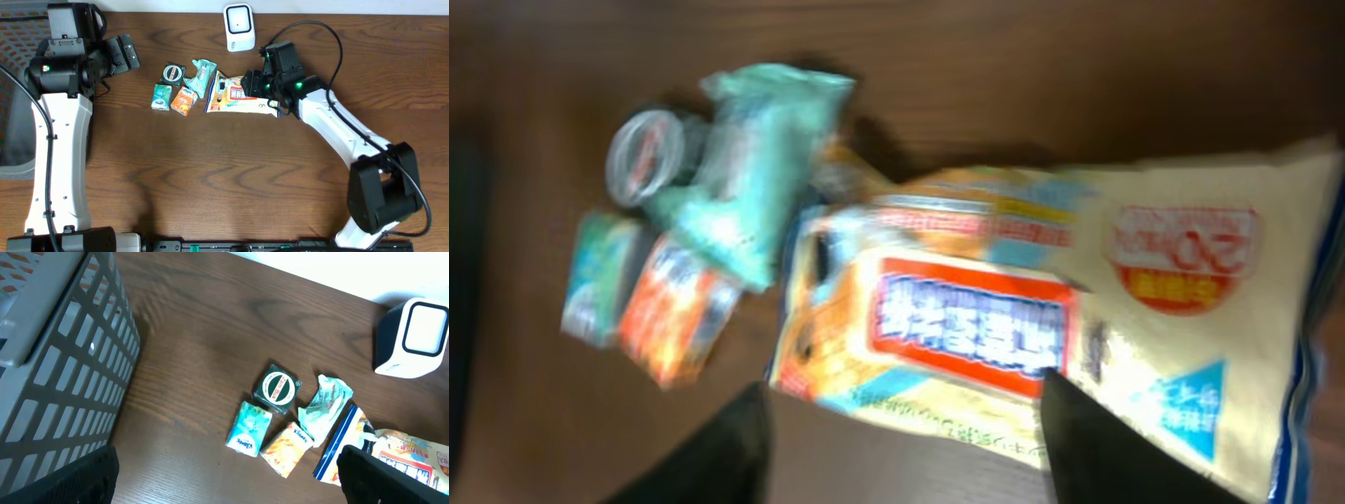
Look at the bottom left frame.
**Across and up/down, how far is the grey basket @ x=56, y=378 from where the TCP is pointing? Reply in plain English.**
Translate 11.8 cm to the left and 0.2 cm up.

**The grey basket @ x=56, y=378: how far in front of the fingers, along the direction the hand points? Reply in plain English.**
The grey basket @ x=56, y=378 is 7.0 cm ahead.

